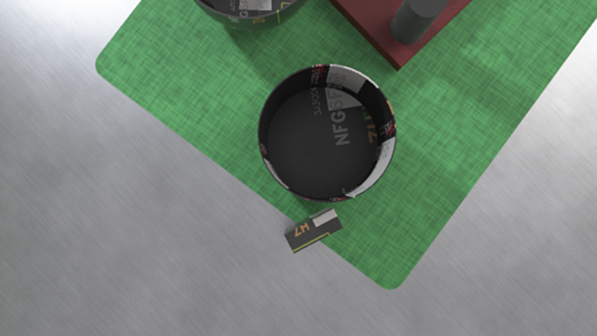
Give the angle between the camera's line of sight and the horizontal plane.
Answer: ~88 deg.
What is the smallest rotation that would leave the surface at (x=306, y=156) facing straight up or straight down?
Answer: ~0 deg.
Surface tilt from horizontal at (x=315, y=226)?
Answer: ~0 deg.
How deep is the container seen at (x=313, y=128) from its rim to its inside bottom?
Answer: ~2.9 inches.
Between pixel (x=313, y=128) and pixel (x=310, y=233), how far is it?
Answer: ~3.8 inches.
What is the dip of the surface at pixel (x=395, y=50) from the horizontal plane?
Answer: ~0 deg.
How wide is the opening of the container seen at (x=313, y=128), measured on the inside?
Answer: ~3.7 inches.
